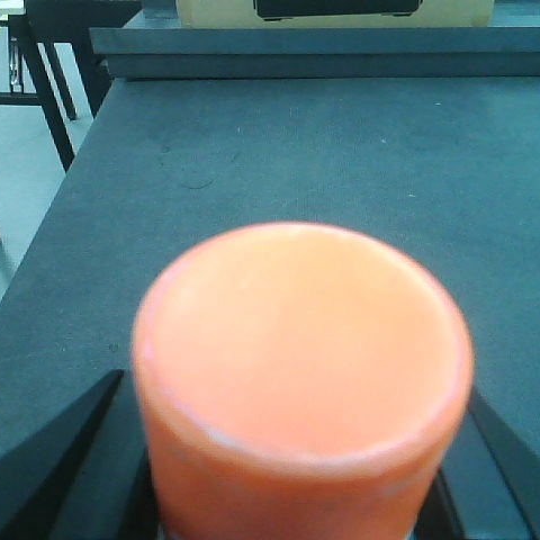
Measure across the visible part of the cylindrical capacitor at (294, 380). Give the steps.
True span: about 4.6 cm
Endpoints: (135, 380), (471, 380)
Span in pixels = 471 - 135 = 336 px
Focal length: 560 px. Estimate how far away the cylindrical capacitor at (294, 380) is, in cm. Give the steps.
Depth = focal length * true span / span in pixels = 560 * 4.6 / 336 = 7.7 cm
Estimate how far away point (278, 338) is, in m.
0.080
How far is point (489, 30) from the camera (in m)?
0.776
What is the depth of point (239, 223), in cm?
59.8
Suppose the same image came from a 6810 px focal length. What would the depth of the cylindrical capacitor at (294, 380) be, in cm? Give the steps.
Depth = focal length * true span / span in pixels = 6810 * 4.6 / 336 = 93.2 cm
